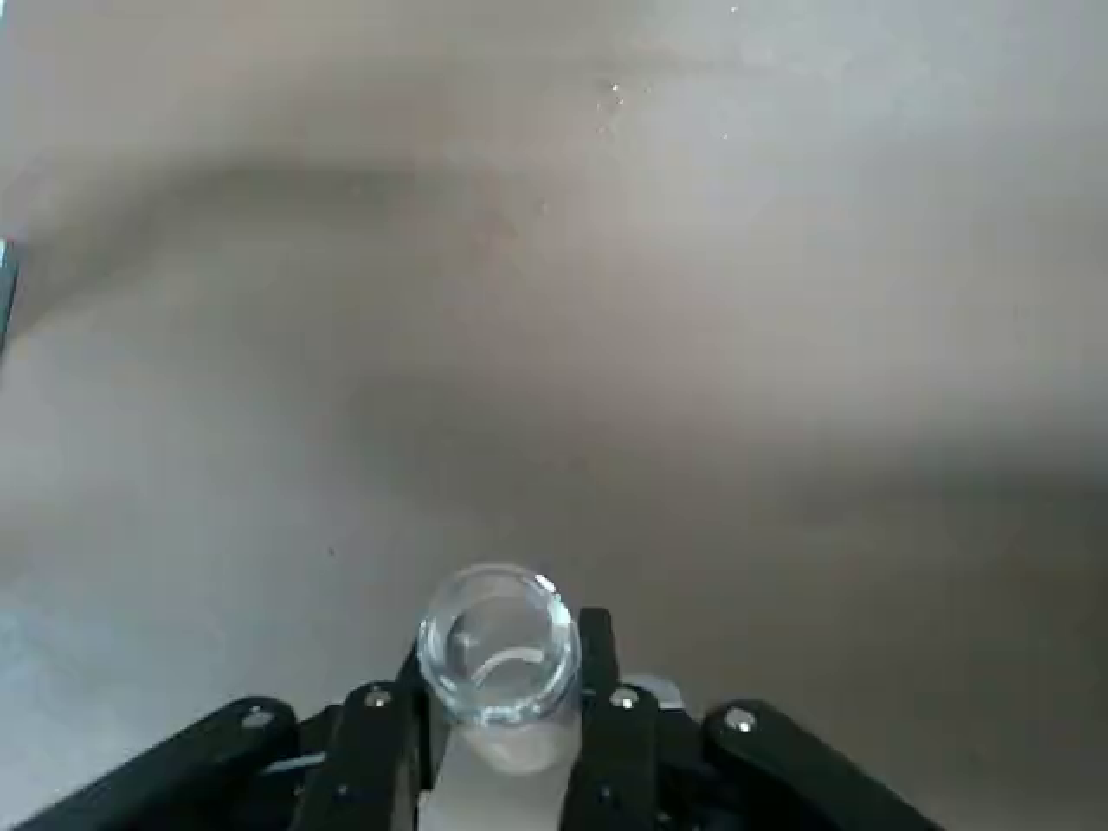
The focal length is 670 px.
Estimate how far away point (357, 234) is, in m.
0.34
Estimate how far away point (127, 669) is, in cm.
31.2
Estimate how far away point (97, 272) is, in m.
0.35
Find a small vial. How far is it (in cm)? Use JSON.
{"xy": [497, 648], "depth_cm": 12.9}
